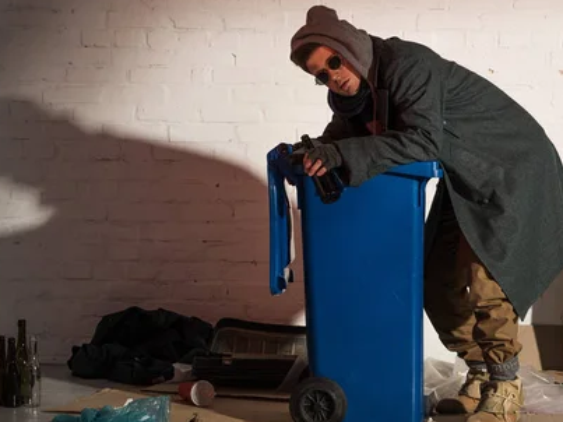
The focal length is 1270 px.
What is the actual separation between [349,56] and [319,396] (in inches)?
41.9

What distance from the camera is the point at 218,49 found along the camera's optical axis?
5.68m

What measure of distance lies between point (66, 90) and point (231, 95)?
0.75 meters

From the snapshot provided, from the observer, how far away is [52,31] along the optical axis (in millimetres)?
5765

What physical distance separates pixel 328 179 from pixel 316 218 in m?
0.17

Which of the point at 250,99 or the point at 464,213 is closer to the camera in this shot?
the point at 464,213

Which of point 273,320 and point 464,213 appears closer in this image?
point 464,213

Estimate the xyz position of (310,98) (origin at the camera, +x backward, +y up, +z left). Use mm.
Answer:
(-5661, 502, -131)

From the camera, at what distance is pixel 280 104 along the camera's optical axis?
5.67m

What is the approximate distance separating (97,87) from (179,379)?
1.47 m

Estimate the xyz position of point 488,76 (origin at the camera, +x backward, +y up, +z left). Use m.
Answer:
(-5.58, 0.59, -0.91)

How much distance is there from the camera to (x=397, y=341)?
13.2ft

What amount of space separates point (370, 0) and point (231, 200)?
108cm

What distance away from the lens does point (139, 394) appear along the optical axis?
4.79 meters

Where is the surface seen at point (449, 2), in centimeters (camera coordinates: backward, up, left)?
(-557, 92, -74)

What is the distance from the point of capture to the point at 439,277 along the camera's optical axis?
430cm

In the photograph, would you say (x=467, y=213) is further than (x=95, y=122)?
No

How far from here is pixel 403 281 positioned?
4.02 meters

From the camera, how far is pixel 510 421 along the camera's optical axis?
13.2 ft

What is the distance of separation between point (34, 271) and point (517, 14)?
2.46 m

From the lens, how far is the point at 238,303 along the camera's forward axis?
571 cm
